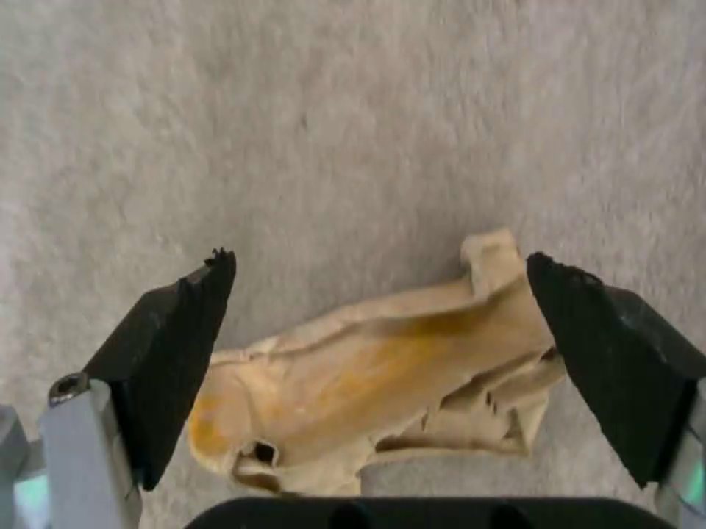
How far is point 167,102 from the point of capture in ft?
0.695

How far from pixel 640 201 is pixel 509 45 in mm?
92

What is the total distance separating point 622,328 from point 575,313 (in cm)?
1.5

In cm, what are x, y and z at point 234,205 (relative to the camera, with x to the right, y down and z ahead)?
(-6.9, -2.6, 20.6)

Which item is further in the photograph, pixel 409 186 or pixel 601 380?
pixel 409 186

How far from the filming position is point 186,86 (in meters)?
0.211

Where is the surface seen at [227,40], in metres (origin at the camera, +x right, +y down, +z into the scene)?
(-0.074, -0.100, 0.209)

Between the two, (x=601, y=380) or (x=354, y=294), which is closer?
(x=601, y=380)

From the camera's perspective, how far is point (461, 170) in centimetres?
19.4

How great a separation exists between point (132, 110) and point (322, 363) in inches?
6.43

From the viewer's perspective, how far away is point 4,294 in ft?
0.722

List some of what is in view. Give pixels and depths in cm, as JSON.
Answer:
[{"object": "paper scrap", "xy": [367, 374], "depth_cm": 17.0}]

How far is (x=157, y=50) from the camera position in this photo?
213mm

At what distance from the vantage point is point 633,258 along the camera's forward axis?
0.602ft

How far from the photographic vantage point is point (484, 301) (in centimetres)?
15.5

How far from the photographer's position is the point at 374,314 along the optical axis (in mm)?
171

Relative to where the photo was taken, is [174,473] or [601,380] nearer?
[601,380]

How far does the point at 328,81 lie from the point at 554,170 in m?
0.128
